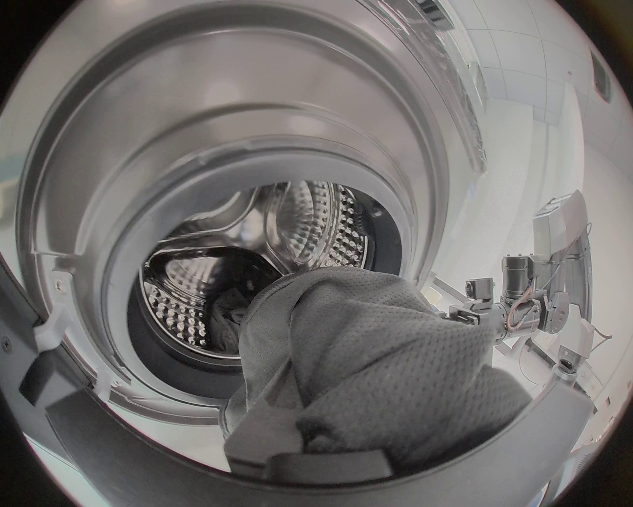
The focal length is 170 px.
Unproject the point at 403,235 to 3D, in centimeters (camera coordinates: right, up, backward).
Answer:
(8.5, 1.7, -15.8)

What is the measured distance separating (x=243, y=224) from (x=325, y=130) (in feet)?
1.030

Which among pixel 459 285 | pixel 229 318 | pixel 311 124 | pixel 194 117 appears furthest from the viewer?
pixel 459 285

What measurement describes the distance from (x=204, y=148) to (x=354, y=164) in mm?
80

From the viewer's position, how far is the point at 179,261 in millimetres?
330

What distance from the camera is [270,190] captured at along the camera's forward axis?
1.145ft

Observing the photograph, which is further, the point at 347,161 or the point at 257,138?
the point at 347,161

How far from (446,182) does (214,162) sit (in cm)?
21.9

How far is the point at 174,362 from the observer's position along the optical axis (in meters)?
0.142

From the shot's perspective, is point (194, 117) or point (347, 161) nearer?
point (194, 117)

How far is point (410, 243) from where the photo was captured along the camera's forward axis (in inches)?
6.99

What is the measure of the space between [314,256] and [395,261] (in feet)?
1.088

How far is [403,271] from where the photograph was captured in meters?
0.202

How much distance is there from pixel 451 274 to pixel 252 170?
8.602ft

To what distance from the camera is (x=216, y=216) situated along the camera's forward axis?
31.4 centimetres

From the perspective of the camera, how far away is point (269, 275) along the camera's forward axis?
1.534 ft

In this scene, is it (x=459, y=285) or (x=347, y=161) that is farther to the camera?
(x=459, y=285)

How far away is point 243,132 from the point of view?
0.062m

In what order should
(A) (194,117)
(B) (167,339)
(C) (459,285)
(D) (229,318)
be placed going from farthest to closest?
(C) (459,285) > (D) (229,318) > (B) (167,339) > (A) (194,117)

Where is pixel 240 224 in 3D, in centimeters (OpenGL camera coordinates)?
(-16.3, 5.9, -34.6)

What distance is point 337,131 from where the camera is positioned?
85 millimetres

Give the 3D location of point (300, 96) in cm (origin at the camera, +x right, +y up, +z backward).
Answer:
(-0.8, 7.7, -6.6)

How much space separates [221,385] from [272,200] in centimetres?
34.8
